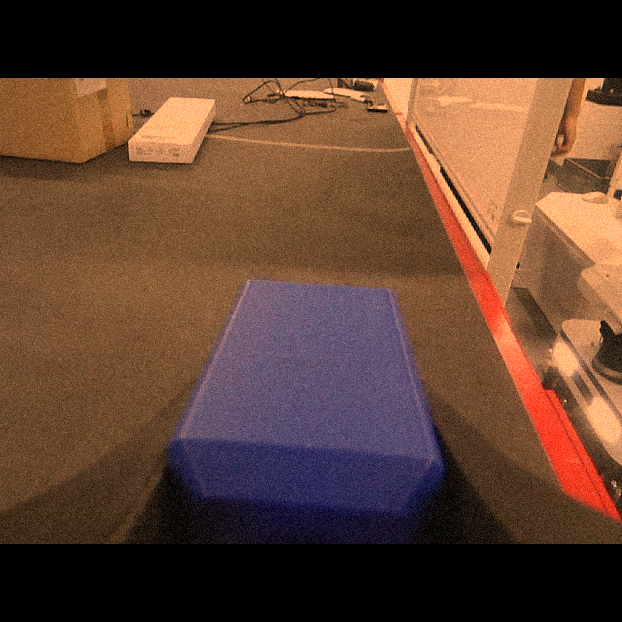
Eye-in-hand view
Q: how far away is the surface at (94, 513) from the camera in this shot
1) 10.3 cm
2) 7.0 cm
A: 2) 7.0 cm
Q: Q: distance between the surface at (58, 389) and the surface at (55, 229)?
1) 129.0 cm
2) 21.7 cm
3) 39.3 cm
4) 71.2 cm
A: 3) 39.3 cm
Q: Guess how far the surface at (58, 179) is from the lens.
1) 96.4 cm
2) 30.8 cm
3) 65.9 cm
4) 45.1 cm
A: 1) 96.4 cm
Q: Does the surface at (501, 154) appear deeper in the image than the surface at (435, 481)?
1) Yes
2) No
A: 1) Yes
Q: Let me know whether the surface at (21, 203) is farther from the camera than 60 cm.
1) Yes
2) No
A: 1) Yes
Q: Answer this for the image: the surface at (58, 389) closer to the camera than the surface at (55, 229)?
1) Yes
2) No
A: 1) Yes
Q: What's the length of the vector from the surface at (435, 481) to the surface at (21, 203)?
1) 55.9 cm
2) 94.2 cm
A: 2) 94.2 cm
